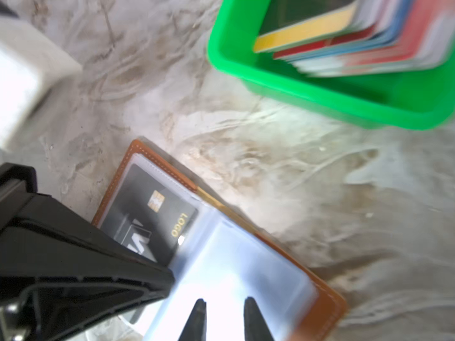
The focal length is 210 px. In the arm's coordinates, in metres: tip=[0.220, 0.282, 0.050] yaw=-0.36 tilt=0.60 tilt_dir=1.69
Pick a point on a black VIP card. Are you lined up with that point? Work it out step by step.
Black VIP card: pixel (148, 218)
Where the gripper would land if lowered straight down: (242, 287)
Offset right in the image ≈ -0.059 m
Offset up in the image ≈ 0.035 m
Image right, in the arm's axes = (cos(yaw), sin(yaw)) = (cos(-0.36), sin(-0.36)) = (0.936, -0.352)
Image up, in the arm's axes = (-sin(yaw), cos(yaw)) = (0.352, 0.936)
Move = offset right * image right + offset up * image up = -0.059 * (0.936, -0.352) + 0.035 * (0.352, 0.936) = (-0.043, 0.054) m
Goal = tip + move = (0.220, 0.282) + (-0.043, 0.054) = (0.177, 0.336) m
Distance to move = sqrt((-0.043)^2 + 0.054^2) = 0.069 m
Lined up (within 0.02 m)? 0.069 >= 0.02, so no
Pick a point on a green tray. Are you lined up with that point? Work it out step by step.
Green tray: pixel (430, 99)
Where the gripper would land if lowered straight down: (242, 287)
Offset right in the image ≈ 0.077 m
Offset up in the image ≈ 0.079 m
Image right, in the arm's axes = (cos(yaw), sin(yaw)) = (cos(-0.36), sin(-0.36)) = (0.936, -0.352)
Image up, in the arm's axes = (-sin(yaw), cos(yaw)) = (0.352, 0.936)
Move = offset right * image right + offset up * image up = 0.077 * (0.936, -0.352) + 0.079 * (0.352, 0.936) = (0.100, 0.047) m
Goal = tip + move = (0.220, 0.282) + (0.100, 0.047) = (0.320, 0.329) m
Distance to move = sqrt(0.100^2 + 0.047^2) = 0.110 m
Lined up (within 0.02 m)? 0.110 >= 0.02, so no
